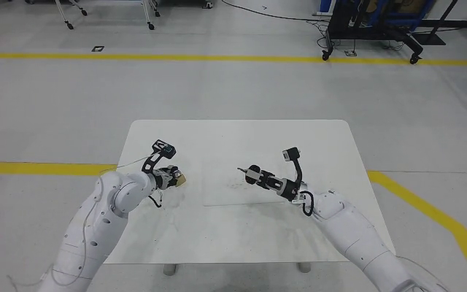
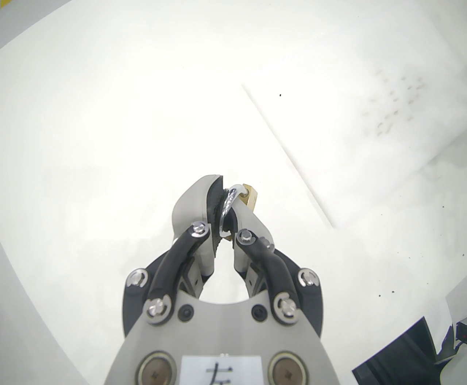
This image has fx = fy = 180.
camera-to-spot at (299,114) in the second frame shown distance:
19.5 cm.
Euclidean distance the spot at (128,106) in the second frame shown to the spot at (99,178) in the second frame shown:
8.6 cm.
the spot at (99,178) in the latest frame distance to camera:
18.9 cm.
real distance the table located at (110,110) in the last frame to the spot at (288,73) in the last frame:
20.5 cm.
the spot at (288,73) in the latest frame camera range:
19.4 cm.
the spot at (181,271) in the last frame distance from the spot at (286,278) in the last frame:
4.4 cm.
